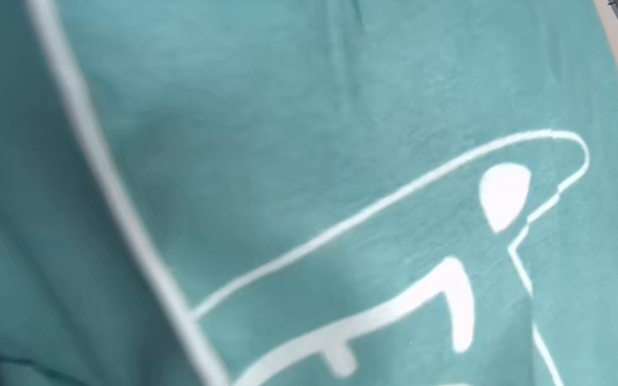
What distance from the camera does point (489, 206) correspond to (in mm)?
89

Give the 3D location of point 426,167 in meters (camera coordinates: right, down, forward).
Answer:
(0.024, -0.005, 0.086)

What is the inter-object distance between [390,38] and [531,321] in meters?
0.06

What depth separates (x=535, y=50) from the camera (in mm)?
104

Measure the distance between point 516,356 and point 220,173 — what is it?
0.07 metres

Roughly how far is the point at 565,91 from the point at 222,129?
0.281ft

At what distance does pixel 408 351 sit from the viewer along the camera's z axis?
0.08 m

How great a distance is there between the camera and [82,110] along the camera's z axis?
8.0 centimetres

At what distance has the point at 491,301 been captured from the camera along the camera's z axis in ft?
0.28

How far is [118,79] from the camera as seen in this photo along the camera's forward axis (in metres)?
0.08

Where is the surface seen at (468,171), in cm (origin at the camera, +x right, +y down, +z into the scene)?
(3.4, -0.4, 8.9)

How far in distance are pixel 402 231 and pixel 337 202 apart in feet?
0.04

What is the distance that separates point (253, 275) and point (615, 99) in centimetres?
11.3

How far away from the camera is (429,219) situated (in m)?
0.08

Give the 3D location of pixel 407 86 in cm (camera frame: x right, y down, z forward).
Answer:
(2.0, -2.0, 8.8)

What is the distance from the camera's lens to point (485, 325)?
0.271ft

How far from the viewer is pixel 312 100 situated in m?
0.08
